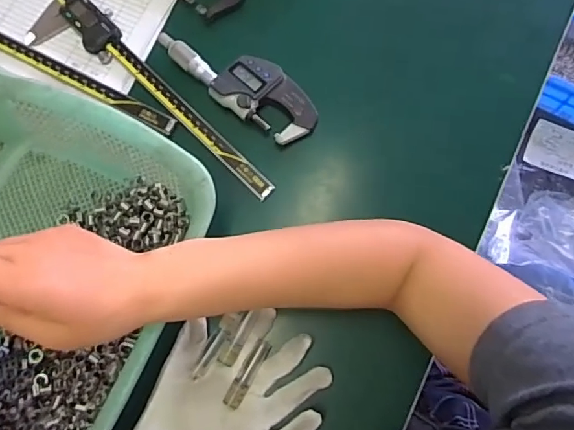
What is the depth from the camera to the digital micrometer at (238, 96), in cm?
45.9
